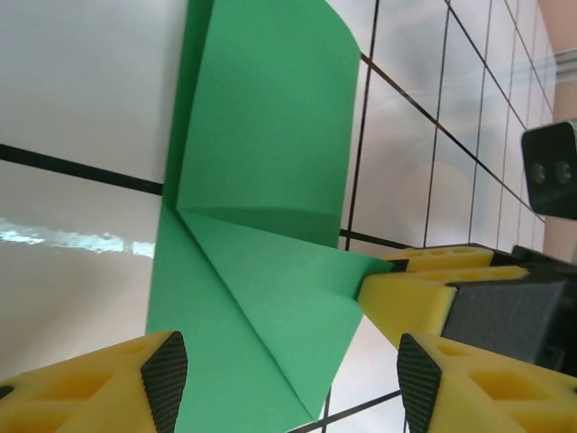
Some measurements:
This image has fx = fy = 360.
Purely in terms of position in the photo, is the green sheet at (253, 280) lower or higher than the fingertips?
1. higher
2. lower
1.
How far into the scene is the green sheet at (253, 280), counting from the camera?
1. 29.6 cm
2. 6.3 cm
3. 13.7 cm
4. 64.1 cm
3.
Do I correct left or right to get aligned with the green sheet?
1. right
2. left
2.
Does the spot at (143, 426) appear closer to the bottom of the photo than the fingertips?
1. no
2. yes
2.
